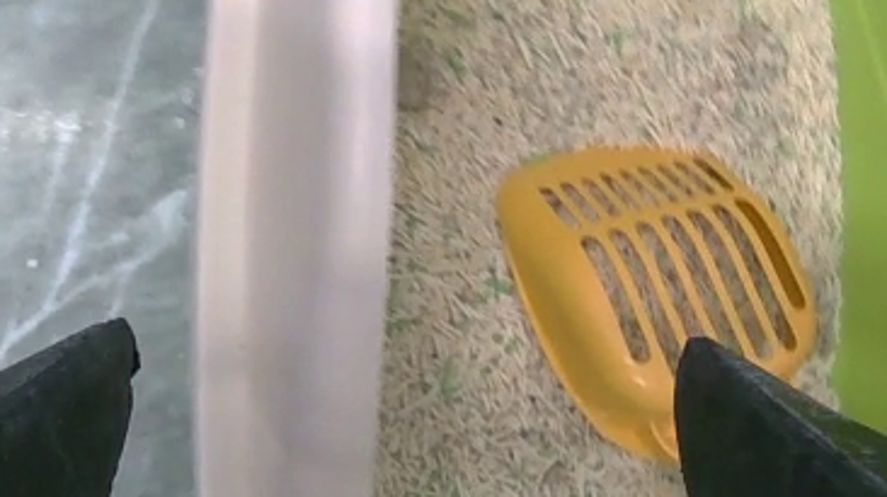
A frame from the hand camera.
Which of the scoop @ column 645, row 250 or the beige pellet litter @ column 585, row 3 sits with a smaller gap to the image's lower border? Answer in JSON. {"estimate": "the scoop"}
Swinging the camera to the left, is the scoop @ column 645, row 250 lost from view later or earlier than the middle of the current shot? Answer in JSON. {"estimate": "earlier"}
